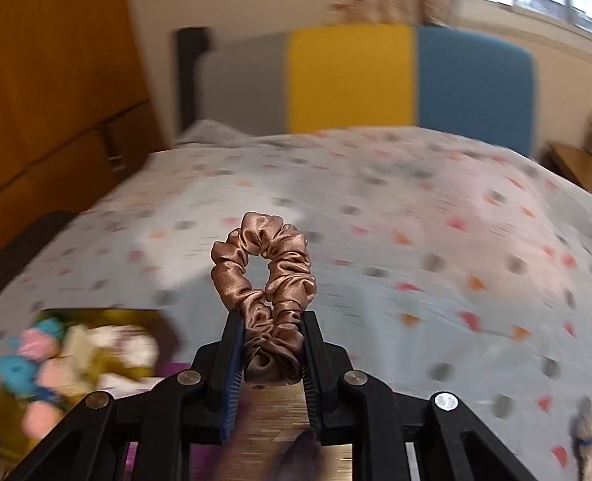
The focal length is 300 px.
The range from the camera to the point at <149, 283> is 0.46m.
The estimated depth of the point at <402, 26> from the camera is 0.68m.
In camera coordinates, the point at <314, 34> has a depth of 0.78m.
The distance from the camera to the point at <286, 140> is 0.86m.
